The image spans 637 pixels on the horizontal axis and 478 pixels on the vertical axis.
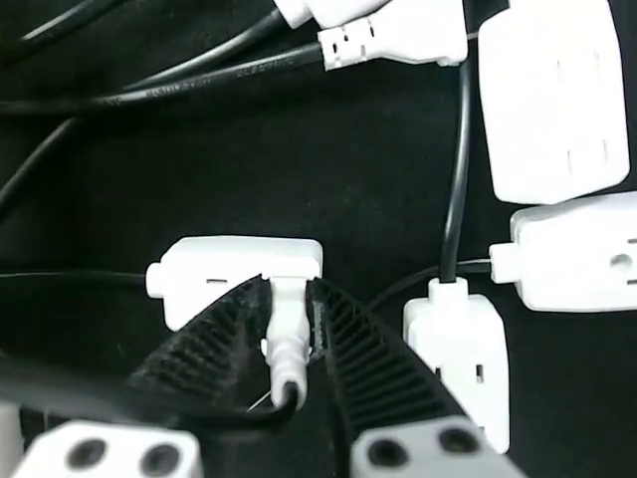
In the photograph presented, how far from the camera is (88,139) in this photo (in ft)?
0.48

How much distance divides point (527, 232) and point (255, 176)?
8.1 cm

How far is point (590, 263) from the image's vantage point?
121 mm

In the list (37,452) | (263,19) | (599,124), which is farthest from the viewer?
(263,19)

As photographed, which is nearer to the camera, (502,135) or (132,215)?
(502,135)

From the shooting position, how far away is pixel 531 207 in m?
0.13

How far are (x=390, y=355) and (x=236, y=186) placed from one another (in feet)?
0.25

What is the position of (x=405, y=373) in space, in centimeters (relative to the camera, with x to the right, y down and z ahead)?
(1.9, 3.0, 9.5)

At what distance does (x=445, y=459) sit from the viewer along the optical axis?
0.07 meters

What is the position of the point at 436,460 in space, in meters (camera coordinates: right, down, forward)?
(0.020, 0.037, 0.073)

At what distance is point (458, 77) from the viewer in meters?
0.13

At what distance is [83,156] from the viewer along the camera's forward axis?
0.15 metres

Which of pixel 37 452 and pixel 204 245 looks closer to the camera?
pixel 37 452

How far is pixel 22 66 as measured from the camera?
0.14 metres

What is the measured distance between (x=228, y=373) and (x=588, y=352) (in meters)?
0.12

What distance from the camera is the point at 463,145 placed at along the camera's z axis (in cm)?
13.0

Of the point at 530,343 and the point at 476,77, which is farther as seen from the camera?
the point at 530,343

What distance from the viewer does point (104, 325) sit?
0.534 ft

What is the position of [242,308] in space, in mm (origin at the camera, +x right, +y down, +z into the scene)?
(-18, 20, 117)

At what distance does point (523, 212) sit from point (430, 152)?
0.03 metres

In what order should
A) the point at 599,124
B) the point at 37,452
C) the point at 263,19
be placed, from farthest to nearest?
the point at 263,19, the point at 599,124, the point at 37,452
